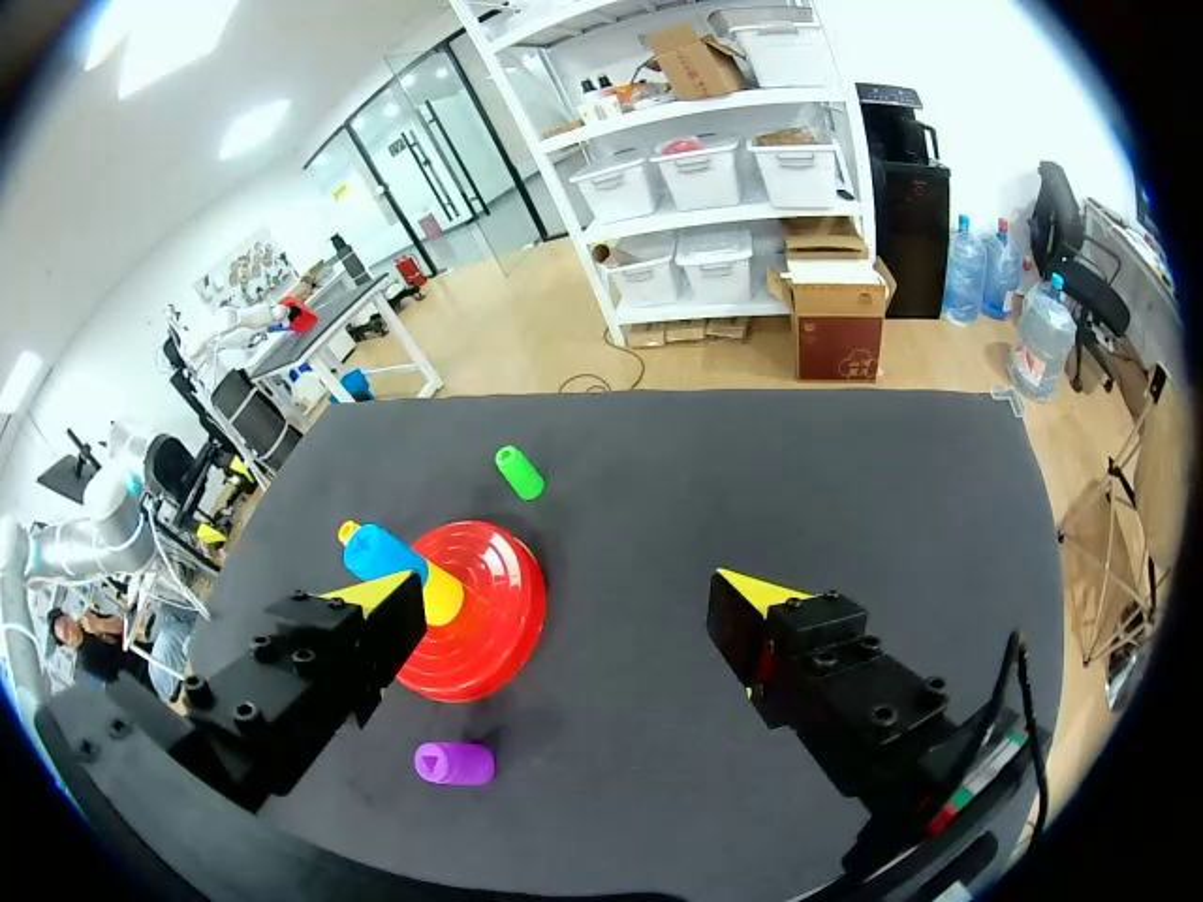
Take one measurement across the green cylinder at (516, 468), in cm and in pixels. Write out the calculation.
Actual size ≈ 5.9 cm
Opposite edges: (500, 448), (538, 497)
Size in pixels = √((538 − 500)² + (497 − 448)²) = 62 px
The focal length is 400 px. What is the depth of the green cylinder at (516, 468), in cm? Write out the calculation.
Depth = focal length × actual size ÷ size in pixels = 400 × 5.9 ÷ 62 = 38.1 cm
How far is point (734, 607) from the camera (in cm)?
9.2
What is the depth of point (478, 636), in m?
0.27
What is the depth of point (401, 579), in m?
0.10
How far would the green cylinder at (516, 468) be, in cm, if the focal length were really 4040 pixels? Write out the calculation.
Depth = focal length × actual size ÷ size in pixels = 4040 × 5.9 ÷ 62 = 384.5 cm
